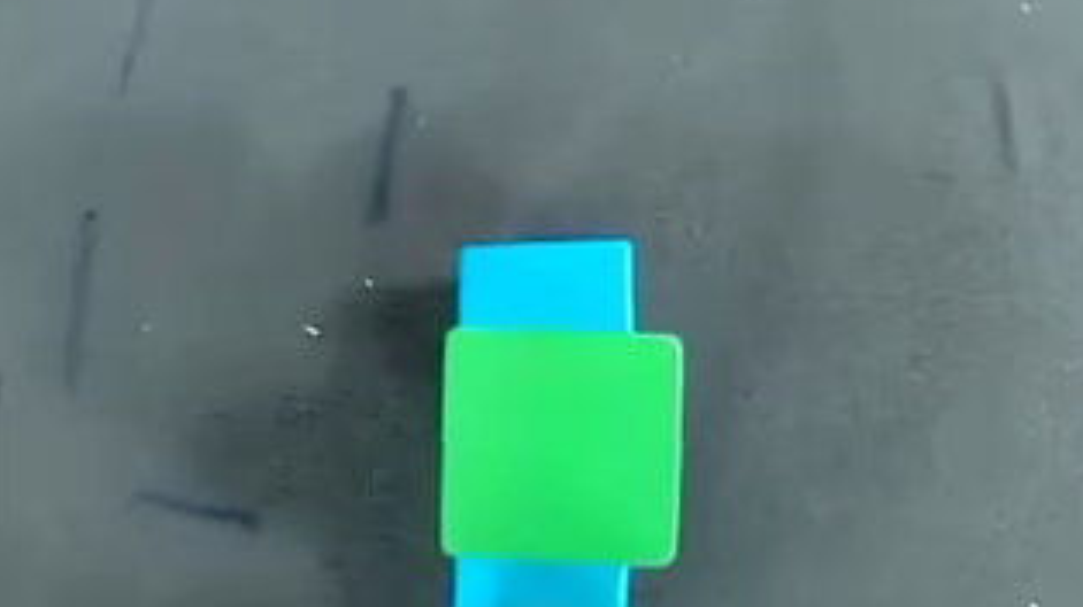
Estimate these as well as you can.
Please work out how wide the green cube seen at (560,422) is.
About 0.030m

